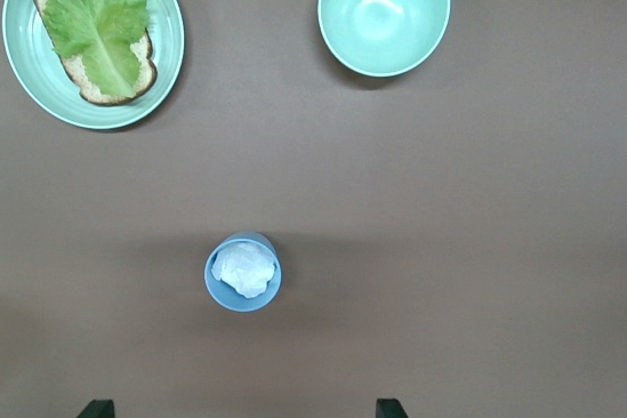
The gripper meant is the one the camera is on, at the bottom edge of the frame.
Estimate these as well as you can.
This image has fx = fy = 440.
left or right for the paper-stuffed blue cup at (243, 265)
Left, that's it.
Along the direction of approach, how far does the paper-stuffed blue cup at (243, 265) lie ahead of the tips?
Approximately 0.330 m.
